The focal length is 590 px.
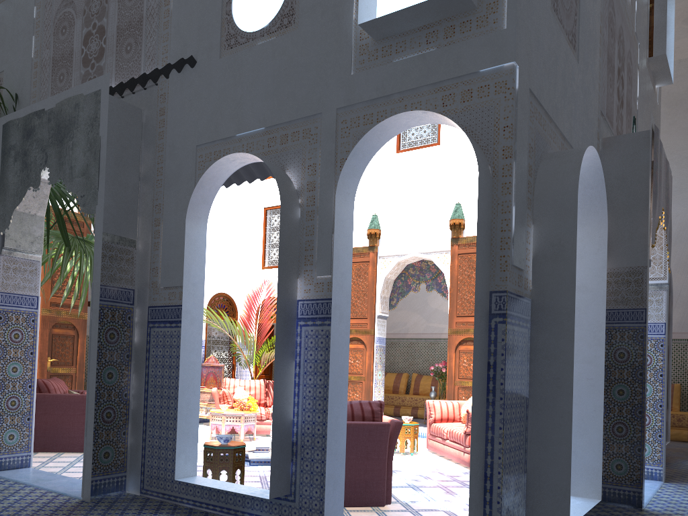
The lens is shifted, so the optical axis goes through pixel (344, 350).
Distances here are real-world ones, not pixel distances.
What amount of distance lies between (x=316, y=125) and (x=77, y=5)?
2444 millimetres

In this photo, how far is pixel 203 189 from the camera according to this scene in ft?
10.2

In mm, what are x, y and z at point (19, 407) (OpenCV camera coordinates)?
(-2231, 389, 4051)

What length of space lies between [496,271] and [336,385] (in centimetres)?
83

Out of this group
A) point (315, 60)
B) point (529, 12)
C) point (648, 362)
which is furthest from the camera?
point (648, 362)

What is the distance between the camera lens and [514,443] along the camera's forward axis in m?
2.36

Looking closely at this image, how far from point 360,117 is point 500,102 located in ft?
2.17

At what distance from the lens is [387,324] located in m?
10.5

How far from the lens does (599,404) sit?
2.95 meters

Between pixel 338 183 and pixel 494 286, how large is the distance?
0.82m

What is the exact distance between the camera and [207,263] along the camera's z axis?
8497mm

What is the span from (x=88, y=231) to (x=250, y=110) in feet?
14.9

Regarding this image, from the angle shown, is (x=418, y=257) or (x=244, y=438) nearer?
(x=244, y=438)

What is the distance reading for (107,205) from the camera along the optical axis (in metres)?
3.39

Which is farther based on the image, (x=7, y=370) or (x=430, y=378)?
(x=430, y=378)

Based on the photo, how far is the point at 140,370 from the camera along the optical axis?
350cm

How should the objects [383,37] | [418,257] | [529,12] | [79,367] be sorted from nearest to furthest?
[529,12]
[383,37]
[79,367]
[418,257]

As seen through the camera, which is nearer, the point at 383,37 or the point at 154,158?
the point at 383,37

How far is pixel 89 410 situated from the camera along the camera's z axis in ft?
10.7

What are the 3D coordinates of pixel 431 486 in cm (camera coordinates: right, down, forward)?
(66, 102, 443)

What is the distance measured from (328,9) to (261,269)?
6.52 m

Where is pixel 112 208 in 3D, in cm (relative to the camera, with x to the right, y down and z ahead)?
(-134, -83, 341)

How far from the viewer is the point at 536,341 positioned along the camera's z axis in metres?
2.49
